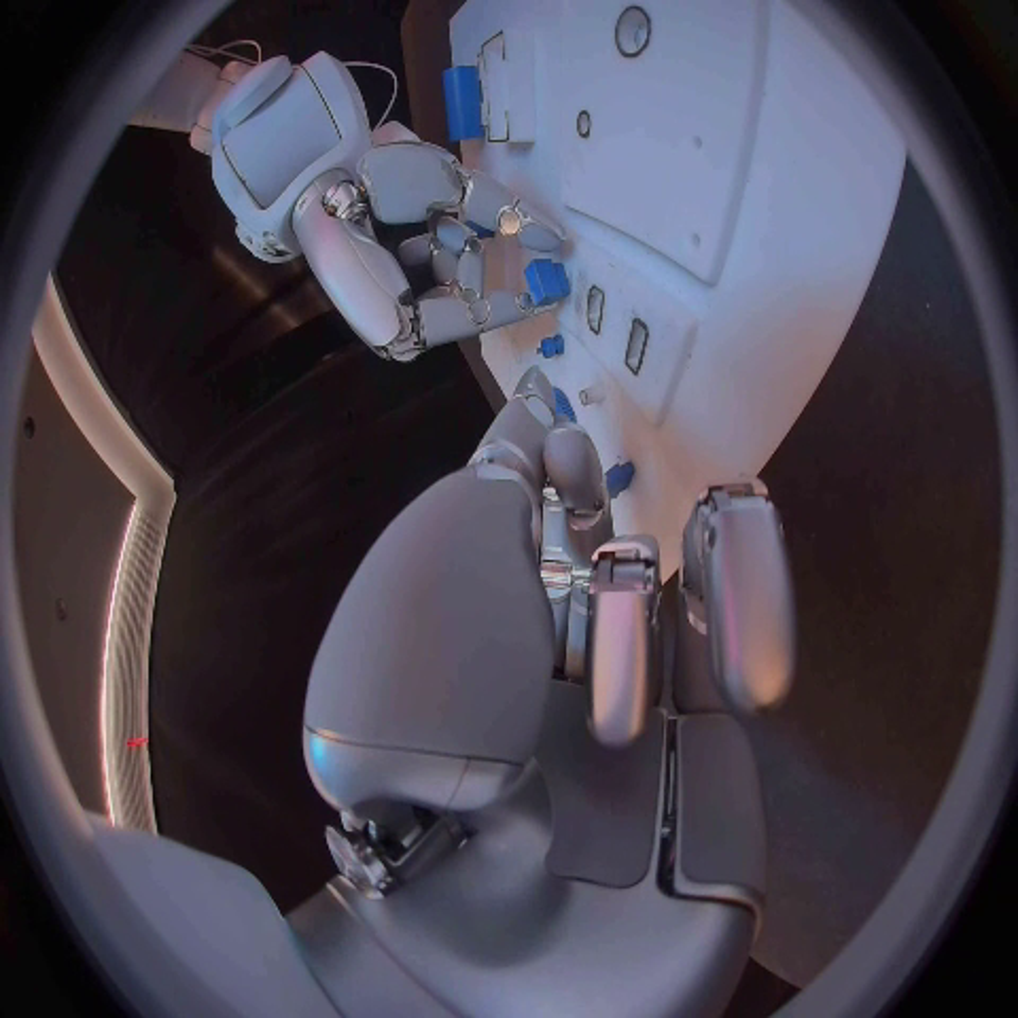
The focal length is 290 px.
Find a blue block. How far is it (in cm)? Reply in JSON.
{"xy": [546, 281], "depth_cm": 16.5}
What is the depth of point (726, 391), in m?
0.102
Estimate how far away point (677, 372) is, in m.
0.121
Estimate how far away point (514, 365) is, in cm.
33.0
